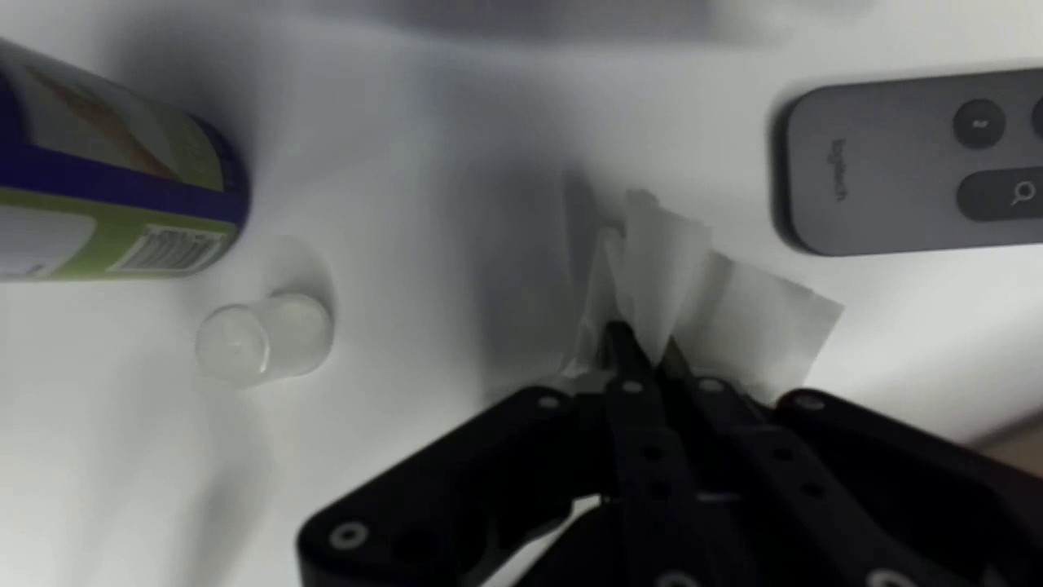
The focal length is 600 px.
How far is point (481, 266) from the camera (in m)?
0.178
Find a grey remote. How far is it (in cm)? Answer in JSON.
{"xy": [910, 153], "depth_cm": 16.1}
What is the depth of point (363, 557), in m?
0.082
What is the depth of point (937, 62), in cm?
16.6
